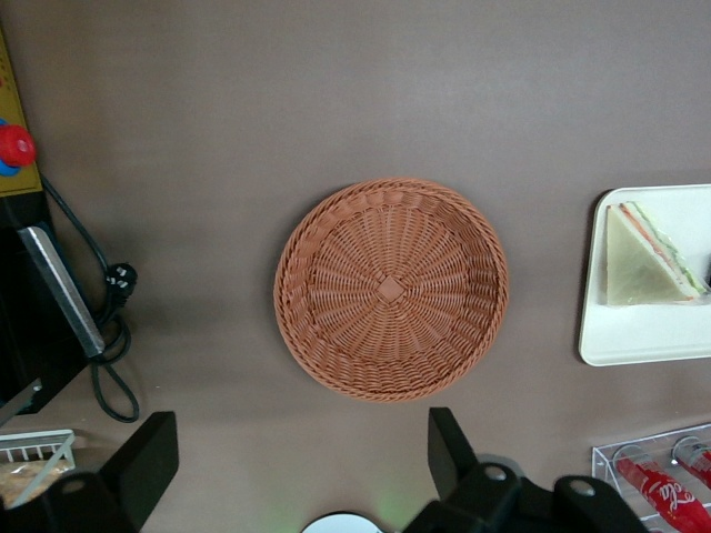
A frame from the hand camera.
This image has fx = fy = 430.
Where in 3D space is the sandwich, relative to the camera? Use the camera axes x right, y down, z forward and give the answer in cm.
(38.4, -0.1, 56.7)
